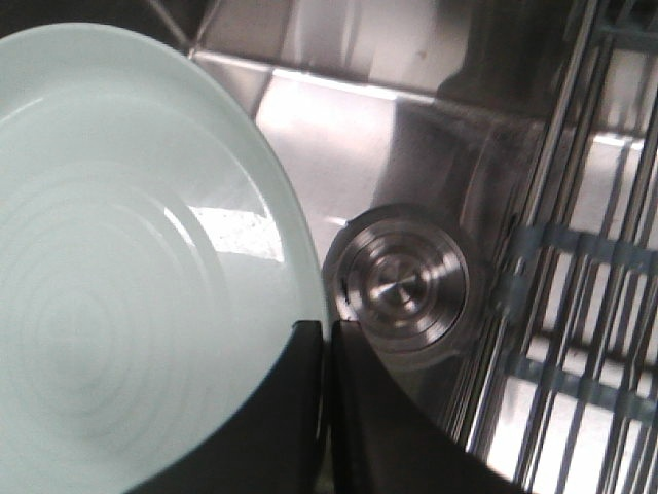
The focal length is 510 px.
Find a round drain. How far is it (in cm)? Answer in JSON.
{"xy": [401, 273], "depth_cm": 44.0}
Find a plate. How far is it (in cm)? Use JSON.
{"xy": [160, 272], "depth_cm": 16.4}
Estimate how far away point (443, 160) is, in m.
0.451
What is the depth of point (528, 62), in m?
0.362
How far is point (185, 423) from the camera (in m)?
0.156
